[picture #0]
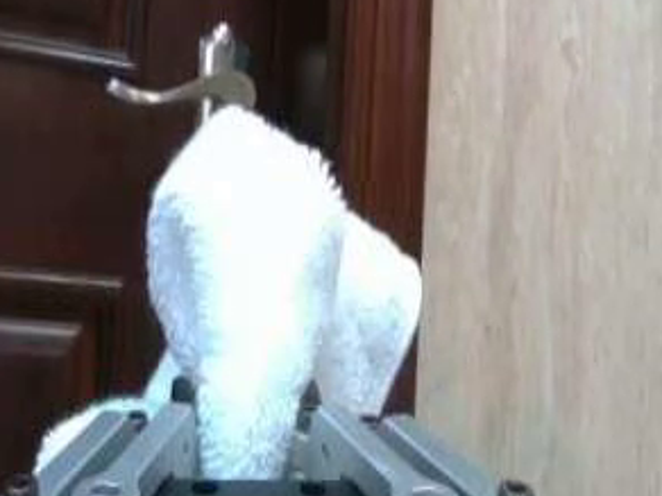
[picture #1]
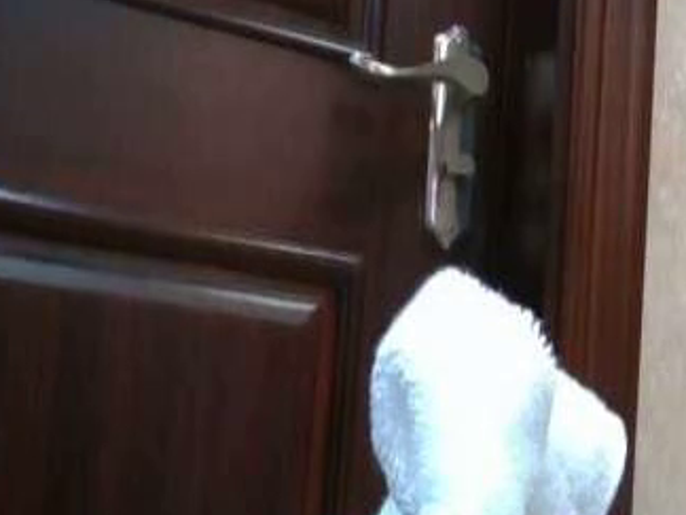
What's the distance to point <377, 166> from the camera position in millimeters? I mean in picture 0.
Approximately 555 millimeters.
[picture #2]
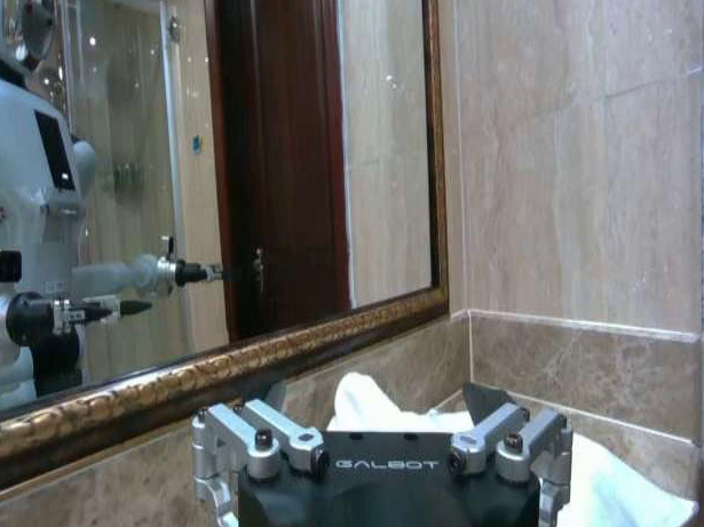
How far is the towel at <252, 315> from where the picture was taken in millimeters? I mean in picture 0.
About 188 millimeters.
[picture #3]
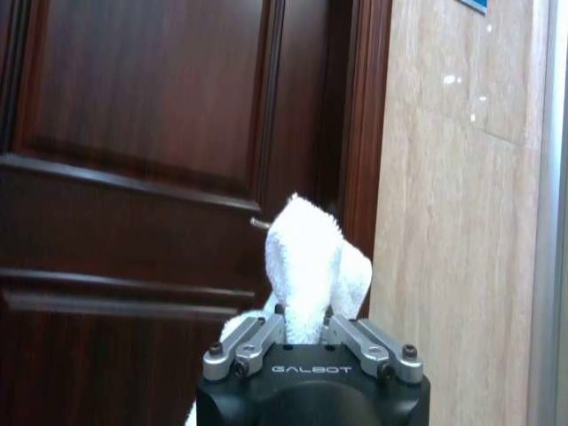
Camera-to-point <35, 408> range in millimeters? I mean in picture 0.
Roughly 562 millimeters from the viewpoint.
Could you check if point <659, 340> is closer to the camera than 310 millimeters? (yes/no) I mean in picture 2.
no
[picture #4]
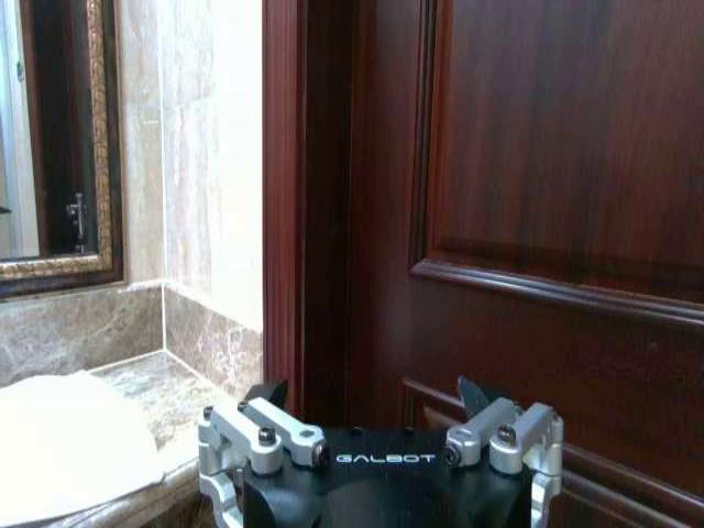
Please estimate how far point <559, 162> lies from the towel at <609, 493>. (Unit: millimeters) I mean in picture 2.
Best guess: 418 millimeters.
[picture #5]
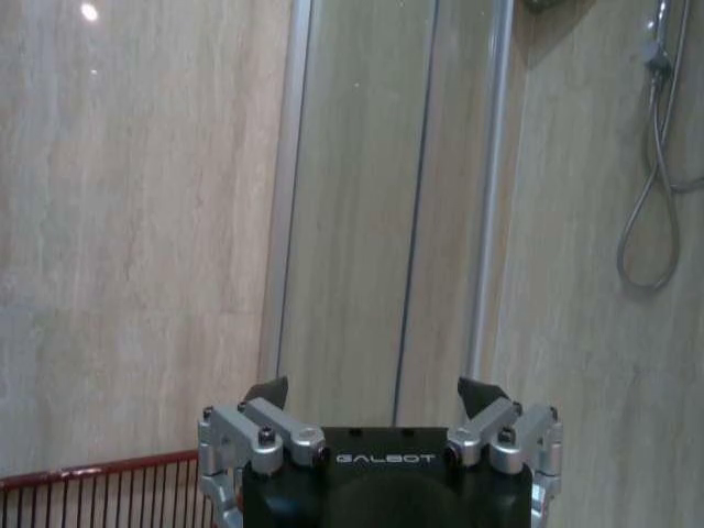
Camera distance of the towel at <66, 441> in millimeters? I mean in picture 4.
I'd say 500 millimeters.
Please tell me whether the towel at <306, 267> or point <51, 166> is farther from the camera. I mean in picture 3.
Point <51, 166> is further away.
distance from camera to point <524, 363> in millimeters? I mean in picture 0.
Close to 639 millimeters.
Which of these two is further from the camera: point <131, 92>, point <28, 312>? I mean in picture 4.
That would be point <131, 92>.
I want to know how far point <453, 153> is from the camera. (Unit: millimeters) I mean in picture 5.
Maybe 440 millimeters.
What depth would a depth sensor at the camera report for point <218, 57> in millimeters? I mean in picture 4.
Around 658 millimeters.
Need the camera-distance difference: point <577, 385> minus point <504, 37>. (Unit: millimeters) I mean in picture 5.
Point <577, 385> sits 629 millimeters further back.
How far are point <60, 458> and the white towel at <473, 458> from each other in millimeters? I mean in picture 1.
roughly 444 millimeters
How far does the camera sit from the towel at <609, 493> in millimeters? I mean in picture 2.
That's 447 millimeters.
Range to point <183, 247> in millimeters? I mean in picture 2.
Maybe 1777 millimeters.
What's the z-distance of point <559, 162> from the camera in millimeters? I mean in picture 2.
Its depth is about 671 millimeters.
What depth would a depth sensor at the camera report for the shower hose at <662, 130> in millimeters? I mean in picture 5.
Its depth is about 934 millimeters.
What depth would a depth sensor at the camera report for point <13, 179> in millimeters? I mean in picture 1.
Close to 547 millimeters.
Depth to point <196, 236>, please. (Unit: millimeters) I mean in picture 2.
1759 millimeters from the camera.
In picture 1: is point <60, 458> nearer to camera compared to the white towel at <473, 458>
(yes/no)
no
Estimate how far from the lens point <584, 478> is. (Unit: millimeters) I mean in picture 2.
I'd estimate 461 millimeters.
